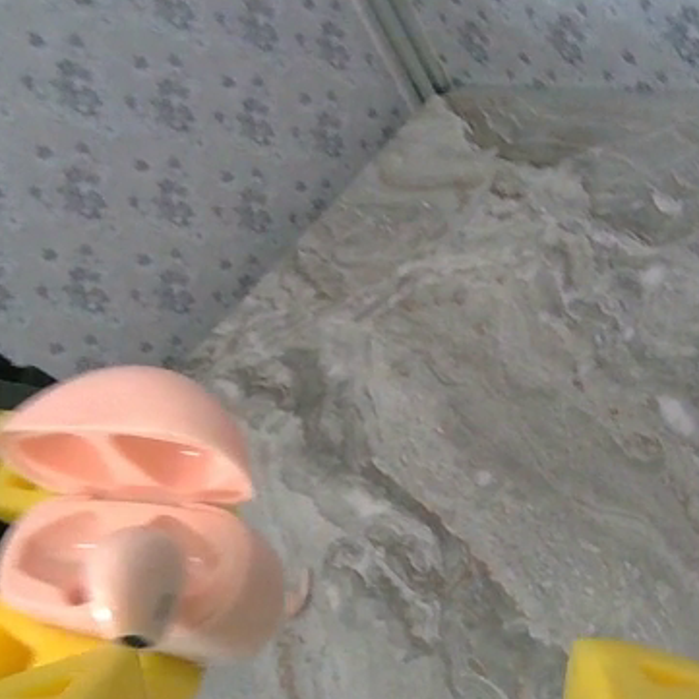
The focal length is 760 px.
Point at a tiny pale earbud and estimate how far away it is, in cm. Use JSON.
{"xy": [136, 568], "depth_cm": 9.9}
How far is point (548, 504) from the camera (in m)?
0.423
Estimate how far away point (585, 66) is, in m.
0.666
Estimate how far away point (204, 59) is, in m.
0.693
